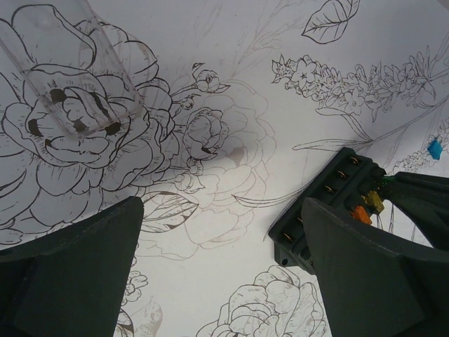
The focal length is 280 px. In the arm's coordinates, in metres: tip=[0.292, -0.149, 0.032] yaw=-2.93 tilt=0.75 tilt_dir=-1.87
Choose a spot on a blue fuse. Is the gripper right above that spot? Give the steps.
Blue fuse: pixel (436, 149)
Where the gripper would land: (196, 187)
Error right in the image ≈ 0.245 m
Error up in the image ≈ 0.009 m
Image right, in the arm's axes = (cos(yaw), sin(yaw)) = (cos(-2.93), sin(-2.93)) = (-0.978, -0.210)
Image up, in the arm's axes = (-sin(yaw), cos(yaw)) = (0.210, -0.978)
Move = error right × image right + error up × image up = 0.245 × (-0.978, -0.210) + 0.009 × (0.210, -0.978) = (-0.238, -0.060) m
New position = tip + move = (0.292, -0.149) + (-0.238, -0.060) = (0.054, -0.209) m
Length of the move = √((-0.238)² + (-0.060)²) = 0.245 m
Lined up (within 0.02 m)? 0.245 ≥ 0.02, so no
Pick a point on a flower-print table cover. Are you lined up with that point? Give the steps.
Flower-print table cover: pixel (264, 86)
Where the gripper would land: (196, 187)
Error right in the image ≈ 0.046 m
Error up in the image ≈ 0.064 m
Image right, in the arm's axes = (cos(yaw), sin(yaw)) = (cos(-2.93), sin(-2.93)) = (-0.978, -0.210)
Image up, in the arm's axes = (-sin(yaw), cos(yaw)) = (0.210, -0.978)
Move = error right × image right + error up × image up = 0.046 × (-0.978, -0.210) + 0.064 × (0.210, -0.978) = (-0.032, -0.072) m
New position = tip + move = (0.292, -0.149) + (-0.032, -0.072) = (0.260, -0.221) m
Length of the move = √((-0.032)² + (-0.072)²) = 0.079 m
Lined up (within 0.02 m)? 0.079 ≥ 0.02, so no
